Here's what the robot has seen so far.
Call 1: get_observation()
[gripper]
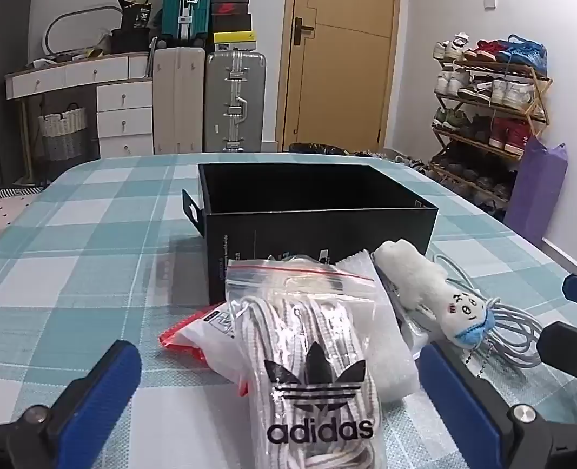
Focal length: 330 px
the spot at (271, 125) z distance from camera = 2.40 metres
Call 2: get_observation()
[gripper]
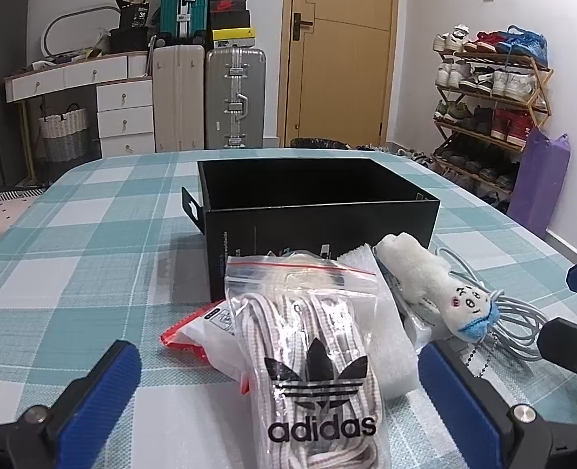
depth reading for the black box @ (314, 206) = 0.21 metres
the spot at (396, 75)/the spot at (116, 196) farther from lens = the spot at (396, 75)
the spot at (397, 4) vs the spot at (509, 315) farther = the spot at (397, 4)
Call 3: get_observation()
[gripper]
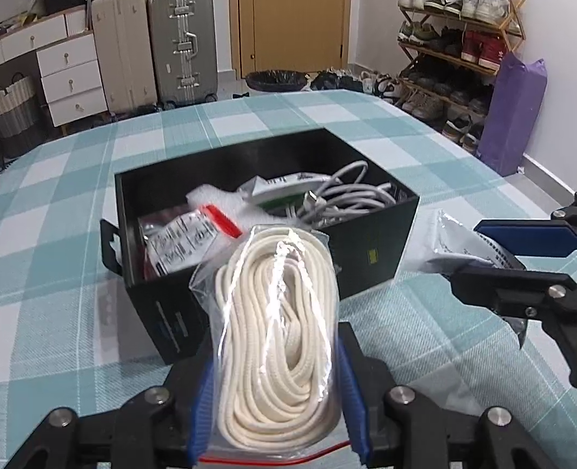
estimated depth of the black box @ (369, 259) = 0.21 metres
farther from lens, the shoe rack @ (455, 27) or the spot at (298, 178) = the shoe rack @ (455, 27)
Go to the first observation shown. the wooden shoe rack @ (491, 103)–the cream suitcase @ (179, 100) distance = 1.65 metres
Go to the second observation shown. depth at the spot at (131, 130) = 1.72 metres
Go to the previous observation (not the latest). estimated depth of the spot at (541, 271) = 0.30 metres
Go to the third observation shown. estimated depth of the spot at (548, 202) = 1.17 metres
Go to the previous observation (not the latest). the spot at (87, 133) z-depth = 1.72 metres
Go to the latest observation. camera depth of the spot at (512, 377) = 0.18 metres
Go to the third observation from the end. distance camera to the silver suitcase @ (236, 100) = 1.79 metres
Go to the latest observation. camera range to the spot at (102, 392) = 0.16 metres
